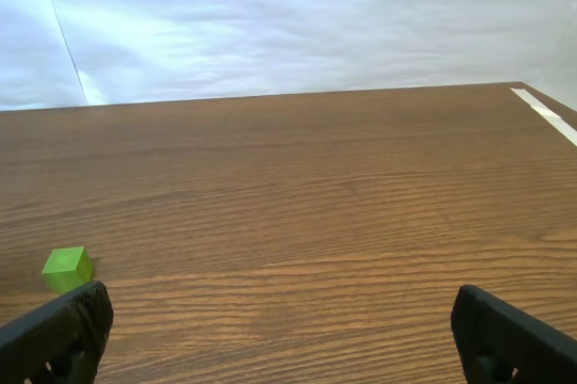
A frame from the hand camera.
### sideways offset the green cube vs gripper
left: 17.6 cm

